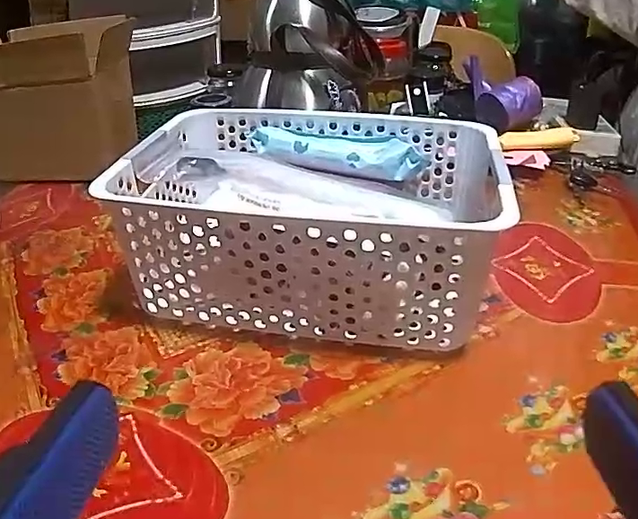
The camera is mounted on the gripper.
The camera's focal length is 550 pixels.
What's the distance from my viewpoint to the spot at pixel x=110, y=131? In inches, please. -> 26.2
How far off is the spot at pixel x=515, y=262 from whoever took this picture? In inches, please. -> 20.2
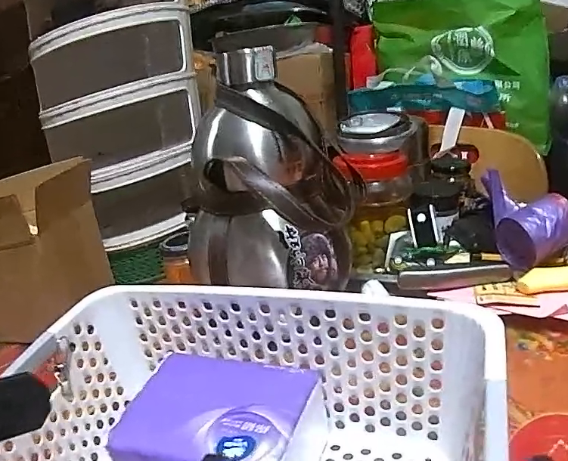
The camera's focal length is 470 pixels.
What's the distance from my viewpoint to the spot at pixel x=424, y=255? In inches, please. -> 19.6
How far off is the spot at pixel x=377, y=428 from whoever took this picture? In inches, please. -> 11.9
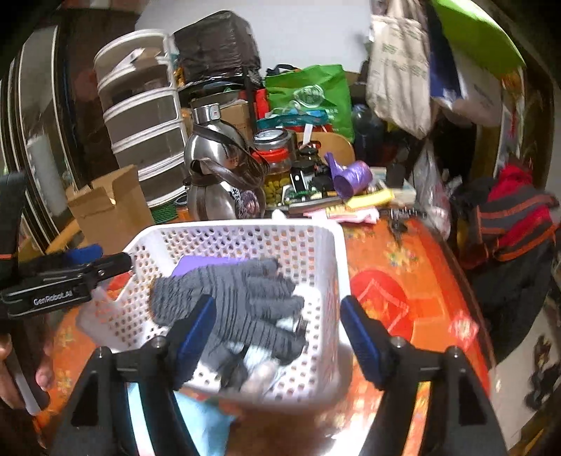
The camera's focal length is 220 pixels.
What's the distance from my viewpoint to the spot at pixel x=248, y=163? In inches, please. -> 14.0
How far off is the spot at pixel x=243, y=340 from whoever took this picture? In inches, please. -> 8.0
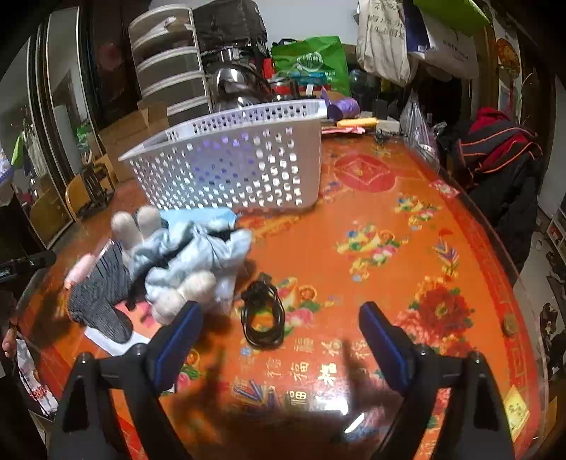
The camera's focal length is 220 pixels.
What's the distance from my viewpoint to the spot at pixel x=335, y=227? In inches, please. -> 9.9
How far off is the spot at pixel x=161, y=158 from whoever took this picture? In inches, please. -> 9.1
